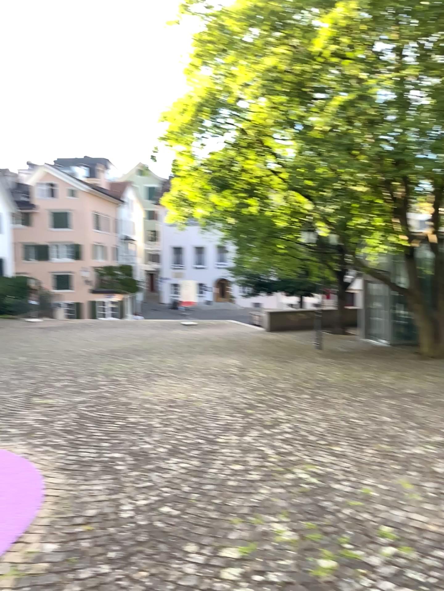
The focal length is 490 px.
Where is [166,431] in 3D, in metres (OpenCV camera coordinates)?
(-0.53, 1.38, 4.76)

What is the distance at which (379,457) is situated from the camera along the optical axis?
381cm

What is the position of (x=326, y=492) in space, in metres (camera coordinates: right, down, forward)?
(0.68, 1.31, 3.17)

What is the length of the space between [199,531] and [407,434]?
249 centimetres

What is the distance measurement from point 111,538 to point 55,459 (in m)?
1.58

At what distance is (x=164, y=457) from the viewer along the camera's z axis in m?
4.00

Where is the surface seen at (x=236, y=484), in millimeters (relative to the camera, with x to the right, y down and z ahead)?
(101, 1332, 3336)

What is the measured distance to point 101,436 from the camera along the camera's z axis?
15.5ft

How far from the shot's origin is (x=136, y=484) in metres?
3.42

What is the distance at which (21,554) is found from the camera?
2543mm

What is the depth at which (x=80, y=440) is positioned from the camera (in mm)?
4598

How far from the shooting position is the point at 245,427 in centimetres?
480

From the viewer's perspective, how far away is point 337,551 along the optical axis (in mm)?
2445

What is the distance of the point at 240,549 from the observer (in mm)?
2490
